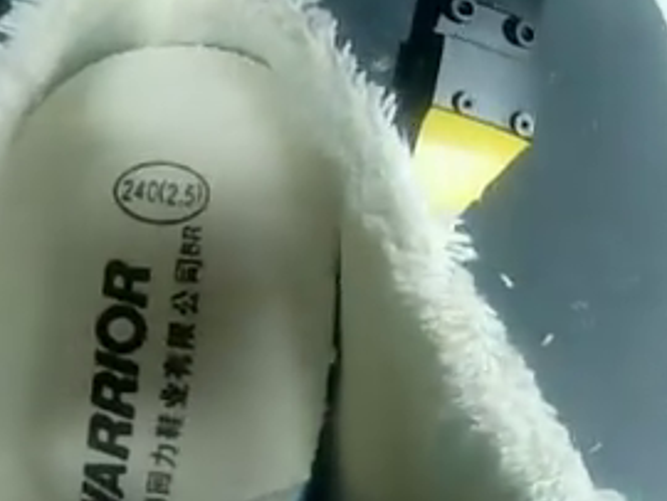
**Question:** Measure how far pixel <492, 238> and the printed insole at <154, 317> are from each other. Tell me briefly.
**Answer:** Approximately 83 millimeters.

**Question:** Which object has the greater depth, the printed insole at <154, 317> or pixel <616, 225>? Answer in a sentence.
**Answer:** I think pixel <616, 225>.

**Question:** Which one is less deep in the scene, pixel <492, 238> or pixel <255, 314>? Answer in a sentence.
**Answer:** Pixel <255, 314> sits closer.

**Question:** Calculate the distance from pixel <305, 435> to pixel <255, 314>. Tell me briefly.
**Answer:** About 25 millimeters, straight-line.

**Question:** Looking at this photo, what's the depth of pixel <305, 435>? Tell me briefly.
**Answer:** Around 94 millimeters.

